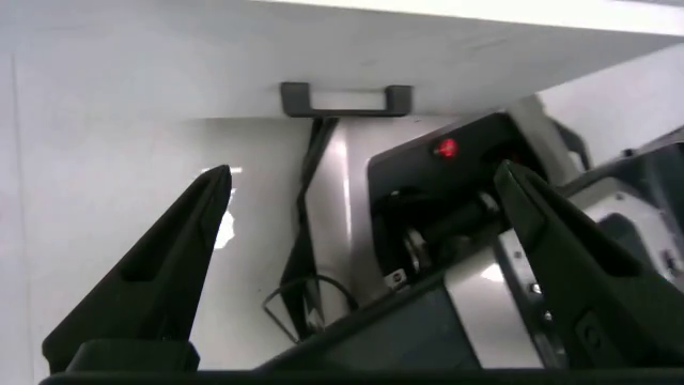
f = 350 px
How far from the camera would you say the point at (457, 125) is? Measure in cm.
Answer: approximately 52.7 centimeters
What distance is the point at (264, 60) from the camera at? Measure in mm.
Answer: approximately 224 millimeters
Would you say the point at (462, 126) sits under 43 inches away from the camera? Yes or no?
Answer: yes
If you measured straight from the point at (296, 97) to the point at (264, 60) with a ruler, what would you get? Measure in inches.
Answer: approximately 2.1 inches
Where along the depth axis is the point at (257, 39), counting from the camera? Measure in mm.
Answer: approximately 194 millimeters
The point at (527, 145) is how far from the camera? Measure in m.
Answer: approximately 0.568 meters
